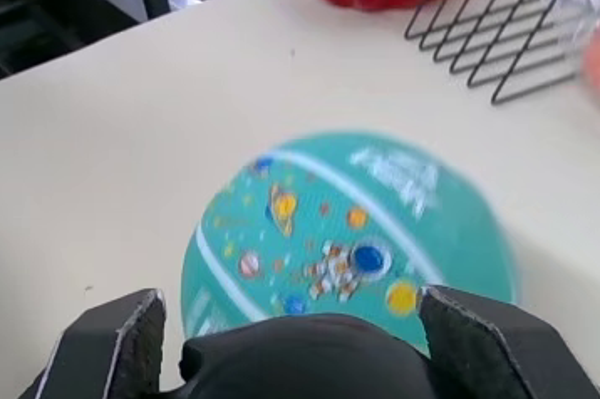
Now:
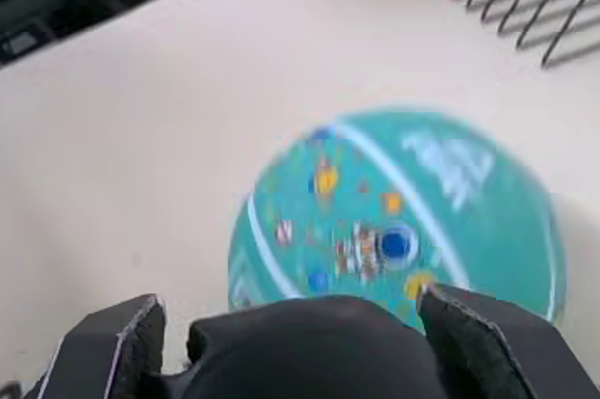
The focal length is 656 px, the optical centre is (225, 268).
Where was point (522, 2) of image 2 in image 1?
[470, 44]
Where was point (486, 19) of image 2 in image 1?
[438, 59]
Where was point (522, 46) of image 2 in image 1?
[472, 84]
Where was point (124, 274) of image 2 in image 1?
[75, 300]
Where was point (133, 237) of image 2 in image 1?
[85, 263]
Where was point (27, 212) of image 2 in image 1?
out of view
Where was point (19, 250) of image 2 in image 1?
out of view
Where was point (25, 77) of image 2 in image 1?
out of view
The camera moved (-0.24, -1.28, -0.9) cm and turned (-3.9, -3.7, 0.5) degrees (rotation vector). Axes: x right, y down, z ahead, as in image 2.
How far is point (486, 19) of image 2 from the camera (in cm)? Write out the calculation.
In image 1: (438, 59)
Lens distortion: small
With the camera's turn undone = (438, 59) rotated by (3.9, 3.7, -0.5) degrees = (490, 1)
Disparity in y = 1 - 19 = -18 px
Pixels from centre = 1 - 268 = -267 px
Depth = (focal length × move down - pixels from centre × move ahead) / disparity = (656 × (-1.28) - (-267) × (-0.9)) / (-18) = (-839.68 - 240.3) / (-18) = -1079.98 / (-18) = 60.0 cm
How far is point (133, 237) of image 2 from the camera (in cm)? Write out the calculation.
In image 1: (85, 263)
Lens distortion: small
With the camera's turn undone = (85, 263) rotated by (3.9, 3.7, -0.5) degrees = (128, 220)
Disparity in y = 220 - 237 = -17 px
Pixels from centre = 220 - 268 = -48 px
Depth = (focal length × move down - pixels from centre × move ahead) / disparity = (656 × (-1.28) - (-48) × (-0.9)) / (-17) = (-839.68 - 43.2) / (-17) = -882.88 / (-17) = 51.9 cm
